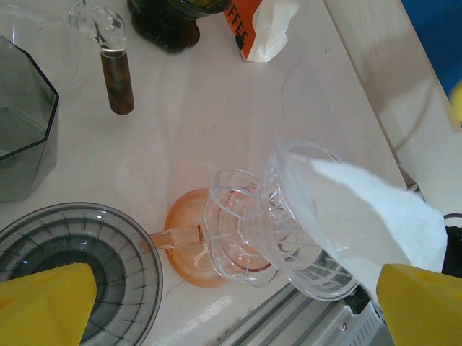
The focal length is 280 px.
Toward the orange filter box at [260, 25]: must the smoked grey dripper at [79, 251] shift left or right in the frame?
Right.
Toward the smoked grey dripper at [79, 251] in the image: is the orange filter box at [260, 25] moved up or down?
Down.
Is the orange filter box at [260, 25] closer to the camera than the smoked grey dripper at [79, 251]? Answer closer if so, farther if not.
Farther.
